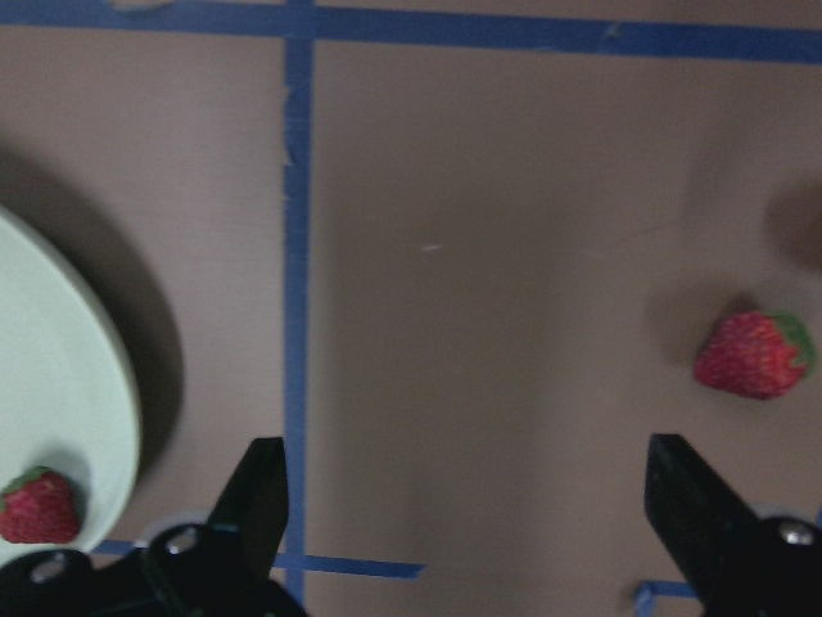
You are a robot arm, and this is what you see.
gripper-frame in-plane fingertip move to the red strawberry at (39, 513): Left 16.9 centimetres; down 6.2 centimetres.
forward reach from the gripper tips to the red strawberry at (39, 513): 7.0 centimetres.
